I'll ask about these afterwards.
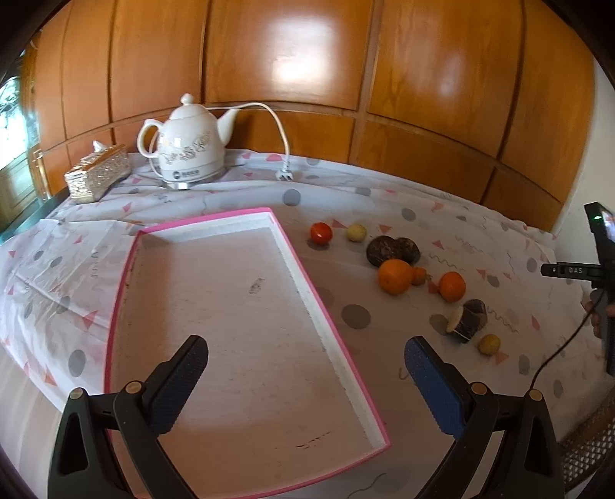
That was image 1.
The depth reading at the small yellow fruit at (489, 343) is 19.2cm.
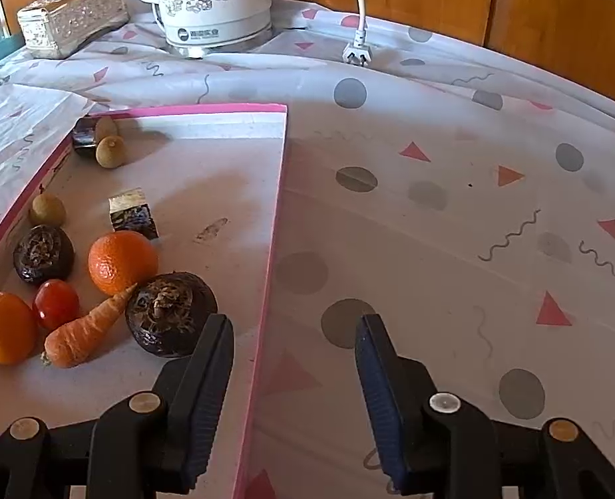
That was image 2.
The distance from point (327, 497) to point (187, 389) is 11.0cm.
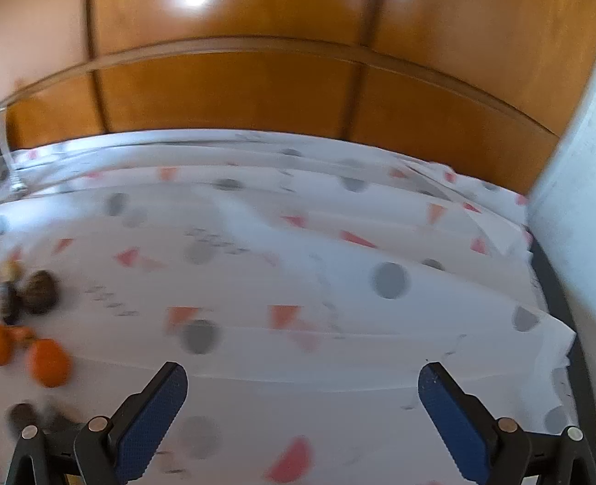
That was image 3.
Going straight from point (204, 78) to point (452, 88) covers 33.4cm.
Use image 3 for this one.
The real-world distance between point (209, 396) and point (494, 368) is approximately 24.5cm.
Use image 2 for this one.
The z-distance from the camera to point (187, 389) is 8.4cm.
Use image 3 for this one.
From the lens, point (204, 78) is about 32.3cm away.
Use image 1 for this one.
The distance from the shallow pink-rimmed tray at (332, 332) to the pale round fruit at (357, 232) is 17.8cm.
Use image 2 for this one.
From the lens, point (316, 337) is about 20.9cm away.
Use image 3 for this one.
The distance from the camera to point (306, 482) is 13.6cm.
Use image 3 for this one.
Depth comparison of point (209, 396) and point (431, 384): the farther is point (209, 396).
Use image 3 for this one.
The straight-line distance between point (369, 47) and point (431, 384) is 36.4cm.
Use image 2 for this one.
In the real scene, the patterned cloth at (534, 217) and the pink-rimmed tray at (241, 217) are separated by 21.6cm, point to point.
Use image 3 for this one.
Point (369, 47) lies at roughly 28.8cm from the camera.
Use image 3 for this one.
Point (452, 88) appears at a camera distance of 30.9cm.
